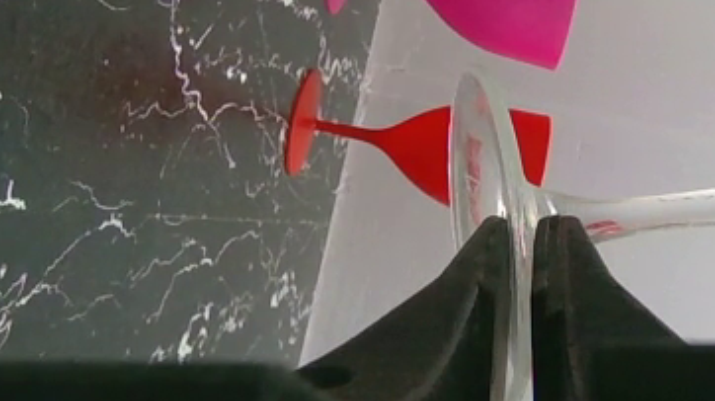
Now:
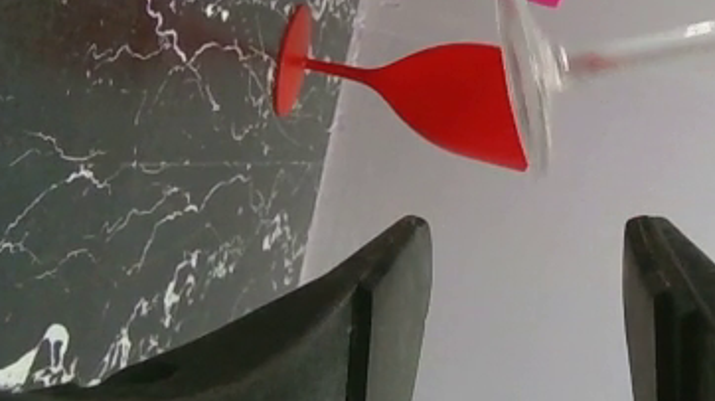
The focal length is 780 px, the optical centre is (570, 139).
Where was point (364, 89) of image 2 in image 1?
[370, 149]
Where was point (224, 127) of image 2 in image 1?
[238, 184]
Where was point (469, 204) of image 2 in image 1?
hidden
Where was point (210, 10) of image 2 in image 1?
[230, 73]
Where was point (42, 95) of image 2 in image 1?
[82, 147]
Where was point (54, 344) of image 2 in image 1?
hidden
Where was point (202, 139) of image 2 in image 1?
[219, 194]
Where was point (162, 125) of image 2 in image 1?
[184, 179]
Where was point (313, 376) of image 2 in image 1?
on the gripper
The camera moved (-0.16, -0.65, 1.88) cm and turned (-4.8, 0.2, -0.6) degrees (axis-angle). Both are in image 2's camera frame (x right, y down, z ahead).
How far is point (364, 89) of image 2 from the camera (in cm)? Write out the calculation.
In image 1: (370, 149)
Lens distortion: small
With the camera's turn undone = (370, 149) rotated by (4.8, -0.2, 0.6) degrees = (367, 81)
Parallax in y = 81 - 89 = -8 px, too small to triangulate
Depth ≈ 76.8 cm
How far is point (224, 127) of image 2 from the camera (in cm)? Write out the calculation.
In image 1: (238, 184)
Lens distortion: small
With the camera's turn undone = (238, 184) rotated by (4.8, -0.2, 0.6) degrees = (235, 115)
Parallax in y = 115 - 127 = -12 px
Pixels from centre = 115 - 139 = -24 px
Depth = (focal length · move down - pixels from centre · move ahead) / parallax = (780 · (-0.65) - (-24) · 1.88) / (-12) = (-507 - (-45.12)) / (-12) = -461.88 / (-12) = 38.5 cm
